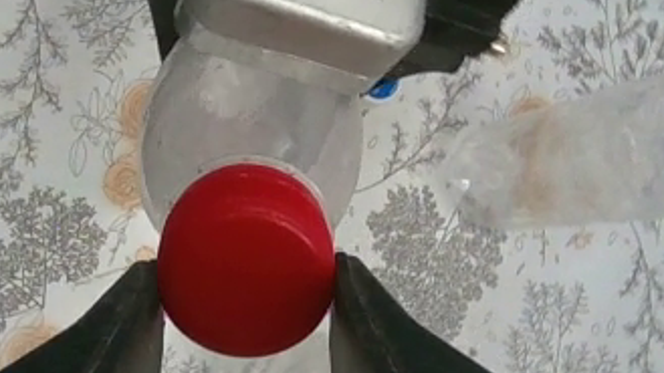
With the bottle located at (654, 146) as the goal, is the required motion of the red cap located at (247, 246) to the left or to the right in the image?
right
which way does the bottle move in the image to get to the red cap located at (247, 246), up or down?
down
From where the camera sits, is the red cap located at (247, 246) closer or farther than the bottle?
closer
